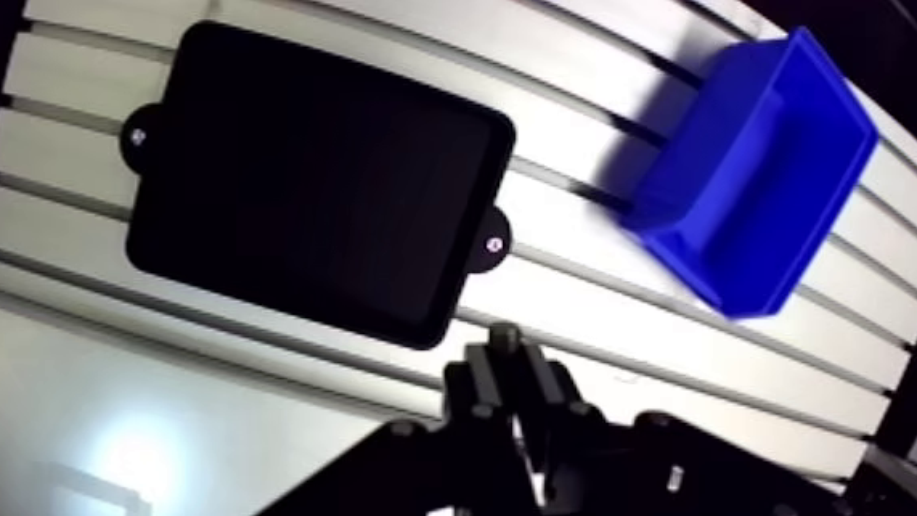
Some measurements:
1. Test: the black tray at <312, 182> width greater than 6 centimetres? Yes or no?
Yes.
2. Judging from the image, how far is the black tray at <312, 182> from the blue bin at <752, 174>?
Approximately 30.6 centimetres.
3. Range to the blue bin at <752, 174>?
Approximately 38.0 centimetres.
